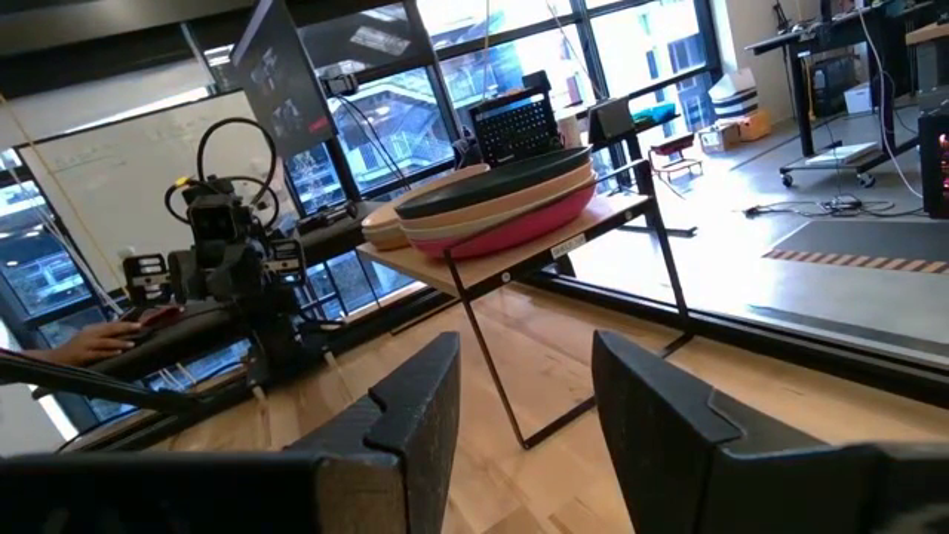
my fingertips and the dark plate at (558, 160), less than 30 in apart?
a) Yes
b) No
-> a
